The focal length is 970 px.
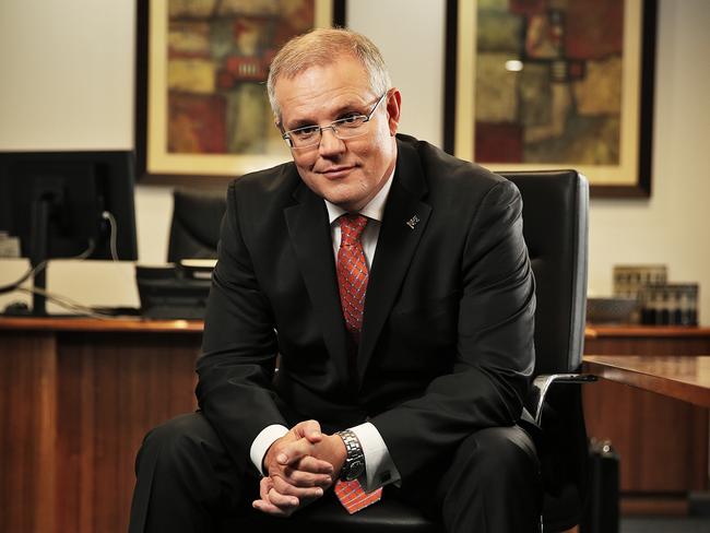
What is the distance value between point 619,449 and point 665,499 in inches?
12.3

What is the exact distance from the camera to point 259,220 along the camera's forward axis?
2.02 metres

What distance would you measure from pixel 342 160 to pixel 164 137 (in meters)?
3.03

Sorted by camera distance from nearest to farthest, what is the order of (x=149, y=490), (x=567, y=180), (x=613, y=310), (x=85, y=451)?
1. (x=149, y=490)
2. (x=567, y=180)
3. (x=85, y=451)
4. (x=613, y=310)

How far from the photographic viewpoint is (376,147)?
1925mm

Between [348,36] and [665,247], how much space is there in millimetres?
3311

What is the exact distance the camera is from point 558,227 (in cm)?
221

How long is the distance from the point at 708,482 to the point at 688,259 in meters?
1.28

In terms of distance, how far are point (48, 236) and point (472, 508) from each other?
2.26 metres

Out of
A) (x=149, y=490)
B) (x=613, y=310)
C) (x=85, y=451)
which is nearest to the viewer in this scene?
(x=149, y=490)

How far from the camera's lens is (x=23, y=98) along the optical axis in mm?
4734

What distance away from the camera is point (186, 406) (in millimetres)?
3129

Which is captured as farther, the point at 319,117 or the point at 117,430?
the point at 117,430

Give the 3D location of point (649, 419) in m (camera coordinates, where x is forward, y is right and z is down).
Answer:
(3.98, 1.21, 0.63)

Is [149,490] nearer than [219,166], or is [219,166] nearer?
[149,490]

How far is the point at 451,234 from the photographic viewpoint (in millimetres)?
1907

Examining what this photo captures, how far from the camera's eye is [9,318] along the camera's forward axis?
124 inches

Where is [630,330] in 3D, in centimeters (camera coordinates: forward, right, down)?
(400, 114, 26)

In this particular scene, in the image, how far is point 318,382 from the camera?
1967 millimetres

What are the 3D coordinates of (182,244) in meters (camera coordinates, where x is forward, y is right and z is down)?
(4.00, -0.71, -0.09)

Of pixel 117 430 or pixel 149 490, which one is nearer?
pixel 149 490

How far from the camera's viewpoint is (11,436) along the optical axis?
295cm

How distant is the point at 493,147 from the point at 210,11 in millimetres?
1550
